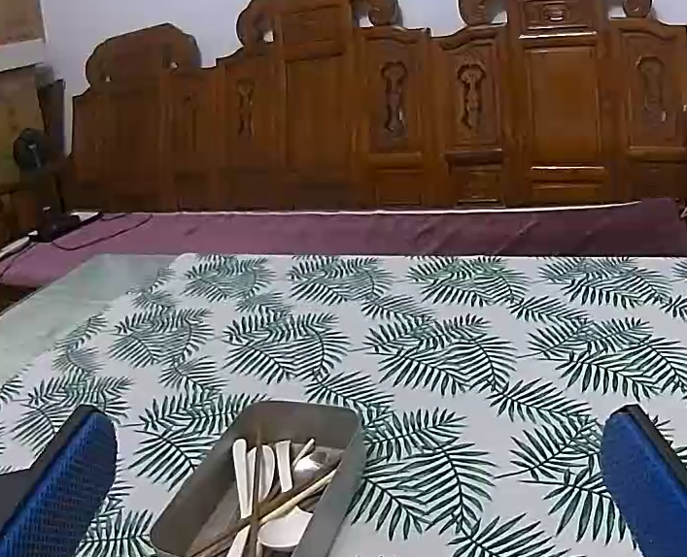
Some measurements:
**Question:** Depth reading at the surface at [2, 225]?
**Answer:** 1.87m.

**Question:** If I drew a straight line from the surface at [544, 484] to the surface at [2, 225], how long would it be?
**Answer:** 1.98m.

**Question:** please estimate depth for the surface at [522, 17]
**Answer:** 1.45m.

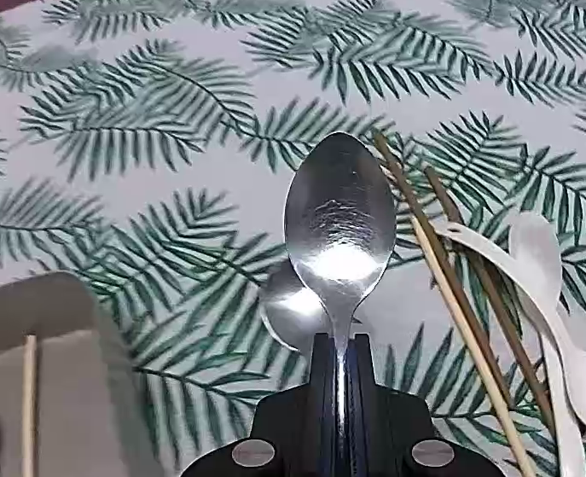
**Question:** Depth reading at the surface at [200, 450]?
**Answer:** 0.24m.

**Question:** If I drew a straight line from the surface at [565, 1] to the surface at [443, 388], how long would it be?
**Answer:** 0.47m.

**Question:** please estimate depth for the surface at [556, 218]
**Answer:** 0.31m.

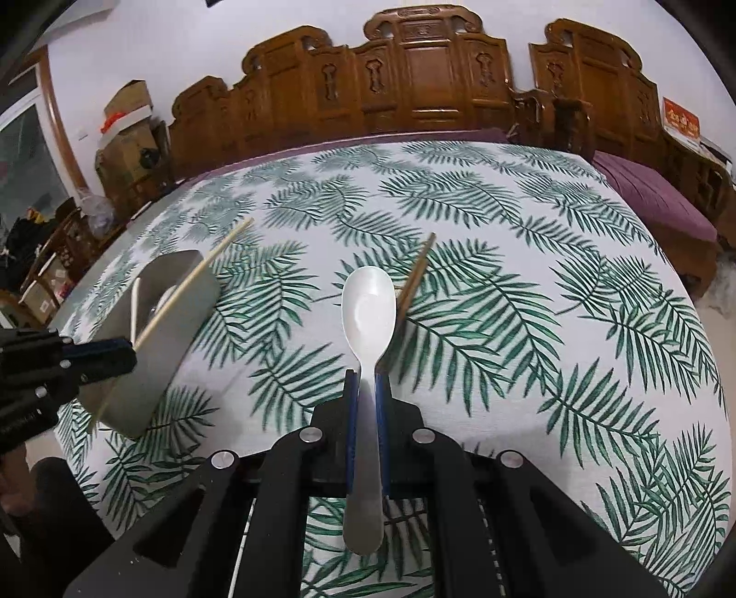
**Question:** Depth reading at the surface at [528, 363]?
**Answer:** 0.17m.

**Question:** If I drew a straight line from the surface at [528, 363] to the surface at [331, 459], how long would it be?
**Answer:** 0.16m.

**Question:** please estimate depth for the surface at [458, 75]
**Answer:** 0.84m.

